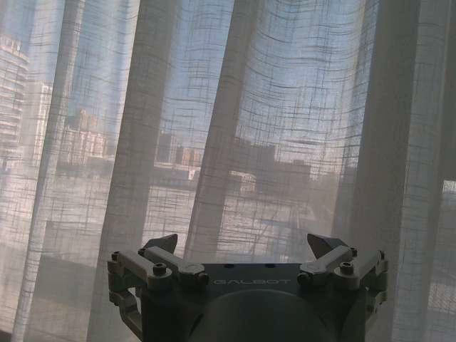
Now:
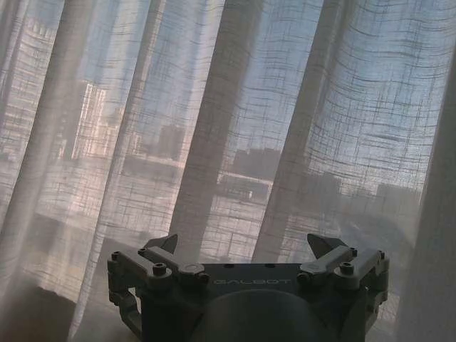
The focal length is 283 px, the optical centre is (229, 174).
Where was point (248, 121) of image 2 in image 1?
[174, 133]
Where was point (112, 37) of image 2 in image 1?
[30, 48]
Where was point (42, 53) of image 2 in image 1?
out of view
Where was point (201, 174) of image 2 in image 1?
[128, 192]
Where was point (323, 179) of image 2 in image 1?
[247, 188]
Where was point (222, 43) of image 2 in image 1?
[139, 55]
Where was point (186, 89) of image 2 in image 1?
[113, 102]
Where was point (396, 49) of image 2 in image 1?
[308, 55]
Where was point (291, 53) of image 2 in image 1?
[212, 61]
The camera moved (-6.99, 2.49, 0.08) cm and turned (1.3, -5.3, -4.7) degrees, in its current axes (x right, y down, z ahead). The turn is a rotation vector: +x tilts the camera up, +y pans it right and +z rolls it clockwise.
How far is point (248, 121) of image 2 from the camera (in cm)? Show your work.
Match in image 1: (174, 133)
Lens distortion: small
Without the rotation = (174, 133) rotated by (-1.3, 5.3, 4.7) degrees = (204, 137)
Parallax in x = 204 - 248 = -44 px
Pixels from centre = 204 - 229 = -25 px
Depth = (focal length * move right - pixels from centre * move ahead) / parallax = (283 * (-6.99) - (-25) * 0.08) / (-44) = (-1978.17 - (-2)) / (-44) = -1976.17 / (-44) = 44.9 cm
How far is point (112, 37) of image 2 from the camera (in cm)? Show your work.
Match in image 1: (30, 48)
Lens distortion: small
Without the rotation = (30, 48) rotated by (-1.3, 5.3, 4.7) degrees = (78, 49)
Parallax in x = 78 - 112 = -34 px
Pixels from centre = 78 - 229 = -151 px
Depth = (focal length * move right - pixels from centre * move ahead) / parallax = (283 * (-6.99) - (-151) * 0.08) / (-34) = (-1978.17 - (-12.08)) / (-34) = -1966.09 / (-34) = 57.8 cm
